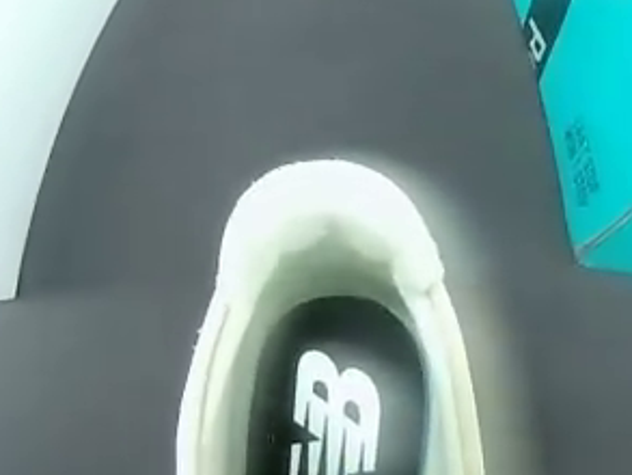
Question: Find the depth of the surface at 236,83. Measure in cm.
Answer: Looks like 26.1 centimeters.

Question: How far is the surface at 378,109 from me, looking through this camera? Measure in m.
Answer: 0.248 meters.

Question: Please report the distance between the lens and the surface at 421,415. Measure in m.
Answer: 0.138 meters from the camera.

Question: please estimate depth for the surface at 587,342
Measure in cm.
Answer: The camera is 18.8 centimeters from the surface at 587,342.

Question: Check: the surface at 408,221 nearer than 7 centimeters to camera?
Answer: no

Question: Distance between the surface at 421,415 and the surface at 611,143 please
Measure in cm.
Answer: About 14.4 centimeters apart.

